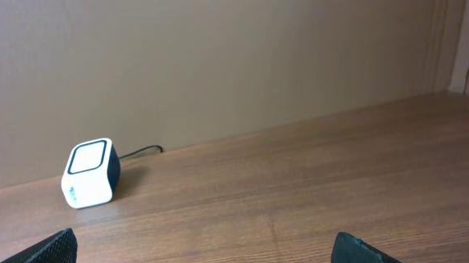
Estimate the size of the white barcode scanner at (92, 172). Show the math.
Real size ≈ 11.2 cm
Edges: (61, 180), (120, 166)
Size in pixels = √((120 − 61)² + (180 − 166)²) = 61 px
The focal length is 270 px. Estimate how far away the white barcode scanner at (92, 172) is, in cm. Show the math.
Depth = focal length × real size ÷ size in pixels = 270 × 11.2 ÷ 61 = 49.6 cm
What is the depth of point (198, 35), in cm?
53.4
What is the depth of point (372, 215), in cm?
32.7
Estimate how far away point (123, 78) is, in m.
0.568
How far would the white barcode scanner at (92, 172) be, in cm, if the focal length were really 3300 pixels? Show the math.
Depth = focal length × real size ÷ size in pixels = 3300 × 11.2 ÷ 61 = 605.9 cm
